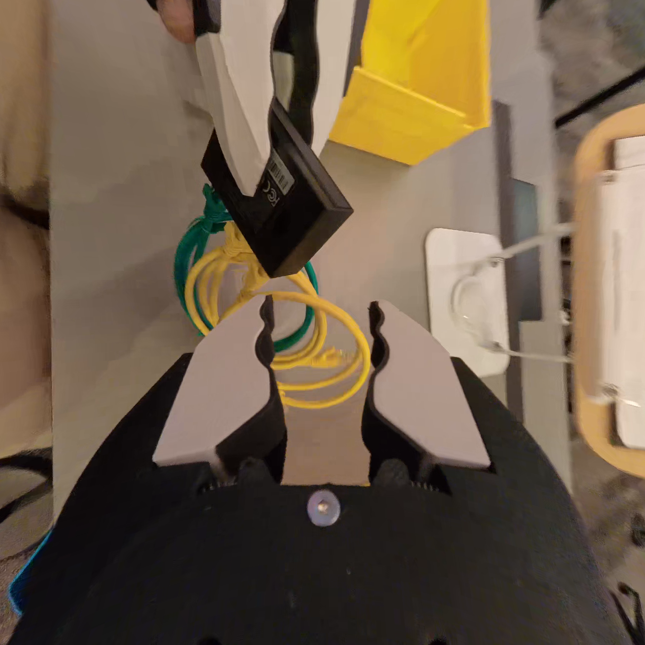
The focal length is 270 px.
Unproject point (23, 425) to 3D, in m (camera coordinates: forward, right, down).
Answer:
(0.248, -0.274, 0.094)

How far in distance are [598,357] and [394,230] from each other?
249 millimetres

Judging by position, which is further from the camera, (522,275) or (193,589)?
(522,275)

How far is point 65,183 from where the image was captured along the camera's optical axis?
0.226 meters

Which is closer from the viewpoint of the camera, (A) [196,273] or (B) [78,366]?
(A) [196,273]

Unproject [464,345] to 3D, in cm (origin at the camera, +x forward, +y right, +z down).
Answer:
(40.7, 21.3, 3.4)

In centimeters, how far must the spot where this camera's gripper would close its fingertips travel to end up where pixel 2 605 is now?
122.8

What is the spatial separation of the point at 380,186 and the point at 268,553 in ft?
1.286

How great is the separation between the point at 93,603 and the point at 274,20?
17.1cm

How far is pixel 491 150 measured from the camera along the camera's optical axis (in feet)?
1.490

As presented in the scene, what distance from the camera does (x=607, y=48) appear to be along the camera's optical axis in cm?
210.1

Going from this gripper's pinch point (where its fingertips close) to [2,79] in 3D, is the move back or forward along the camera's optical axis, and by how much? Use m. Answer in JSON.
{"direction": "forward", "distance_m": 0.081}

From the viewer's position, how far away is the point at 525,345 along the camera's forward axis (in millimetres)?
473

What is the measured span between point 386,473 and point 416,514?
0.40 inches

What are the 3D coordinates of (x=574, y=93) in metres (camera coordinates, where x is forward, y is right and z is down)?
(1.886, 1.760, -1.598)

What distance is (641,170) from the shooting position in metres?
0.246

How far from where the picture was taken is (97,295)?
0.232 m

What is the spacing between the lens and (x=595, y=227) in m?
0.251

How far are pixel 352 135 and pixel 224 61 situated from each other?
26.0 centimetres

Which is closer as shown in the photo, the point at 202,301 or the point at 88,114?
the point at 202,301

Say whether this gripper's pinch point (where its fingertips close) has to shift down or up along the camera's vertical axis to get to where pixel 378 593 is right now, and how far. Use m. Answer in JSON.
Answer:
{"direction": "down", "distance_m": 0.050}

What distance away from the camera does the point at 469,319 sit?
0.405 meters

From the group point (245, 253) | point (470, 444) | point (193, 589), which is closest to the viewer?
point (193, 589)

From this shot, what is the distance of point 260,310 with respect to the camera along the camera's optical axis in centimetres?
11.3

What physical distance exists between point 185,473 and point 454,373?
77 mm

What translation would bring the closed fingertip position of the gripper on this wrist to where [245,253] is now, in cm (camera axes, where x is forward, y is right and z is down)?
(3.0, -5.0, -3.4)

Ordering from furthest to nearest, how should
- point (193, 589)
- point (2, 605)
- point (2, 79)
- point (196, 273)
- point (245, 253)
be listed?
point (2, 605), point (2, 79), point (196, 273), point (245, 253), point (193, 589)
